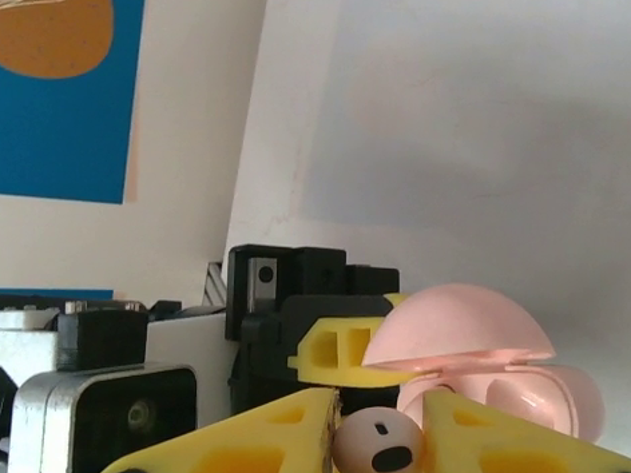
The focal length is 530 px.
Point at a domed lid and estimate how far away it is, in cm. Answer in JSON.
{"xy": [453, 326], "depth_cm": 11.1}
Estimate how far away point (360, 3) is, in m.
0.405
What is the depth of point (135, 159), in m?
0.675
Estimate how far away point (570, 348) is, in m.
0.212
